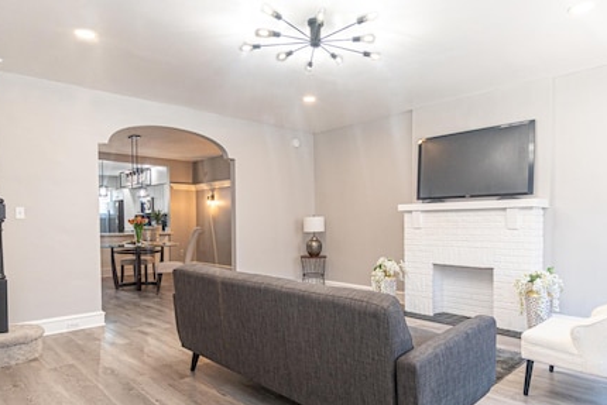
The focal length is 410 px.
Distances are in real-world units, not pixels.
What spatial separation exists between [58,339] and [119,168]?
708 centimetres

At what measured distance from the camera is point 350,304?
1.83 metres

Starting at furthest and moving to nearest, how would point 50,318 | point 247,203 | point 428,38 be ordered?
point 247,203 > point 50,318 > point 428,38

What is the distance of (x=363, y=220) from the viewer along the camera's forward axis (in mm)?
6157

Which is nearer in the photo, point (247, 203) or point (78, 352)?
point (78, 352)

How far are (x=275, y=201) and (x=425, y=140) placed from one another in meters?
2.44

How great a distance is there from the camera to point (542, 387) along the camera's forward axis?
8.84 ft

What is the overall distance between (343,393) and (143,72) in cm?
363

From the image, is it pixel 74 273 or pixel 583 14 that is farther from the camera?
pixel 74 273

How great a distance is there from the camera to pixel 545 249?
166 inches

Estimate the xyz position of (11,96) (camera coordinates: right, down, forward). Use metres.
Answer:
(-2.89, -1.03, 4.26)

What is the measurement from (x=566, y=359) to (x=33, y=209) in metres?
4.87

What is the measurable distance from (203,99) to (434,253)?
11.0ft

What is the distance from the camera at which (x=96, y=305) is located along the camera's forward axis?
4.58 meters

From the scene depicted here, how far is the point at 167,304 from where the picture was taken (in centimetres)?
577

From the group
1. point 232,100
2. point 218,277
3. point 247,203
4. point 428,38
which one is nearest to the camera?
point 218,277

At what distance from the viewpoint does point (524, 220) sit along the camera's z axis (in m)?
4.14

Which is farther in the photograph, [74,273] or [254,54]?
[74,273]

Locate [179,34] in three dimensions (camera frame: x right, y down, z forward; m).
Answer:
(-0.96, -1.31, 3.36)

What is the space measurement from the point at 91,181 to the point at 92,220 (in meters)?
0.44

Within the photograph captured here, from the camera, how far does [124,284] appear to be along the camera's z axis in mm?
7453

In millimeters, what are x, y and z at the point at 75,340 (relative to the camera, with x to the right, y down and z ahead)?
(-2221, 1362, 3973)

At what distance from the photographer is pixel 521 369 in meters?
3.05
